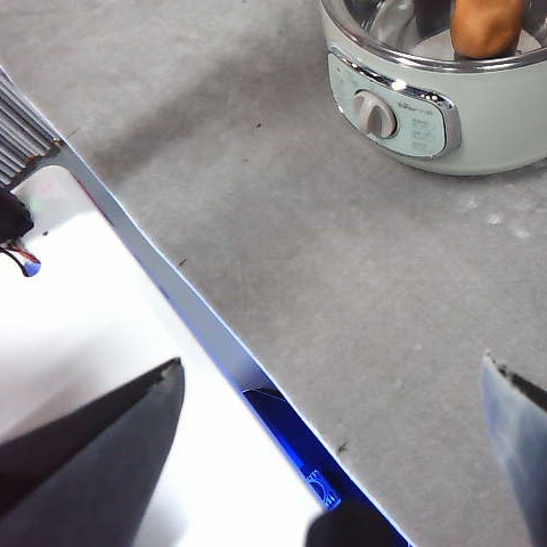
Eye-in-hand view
| the pot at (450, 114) lateral side relative to the gripper | right |
| up/down move to align with the pot (tool frame) (m; use signs: + is up) | 0.045 |
| the lid distance to camera (m) | 0.474 |
| the orange-brown potato lateral position vs fingertips (m; positive means right) | 0.108 |
| lateral correction for the lid | right |
| the pot z distance from camera (m) | 0.353 |
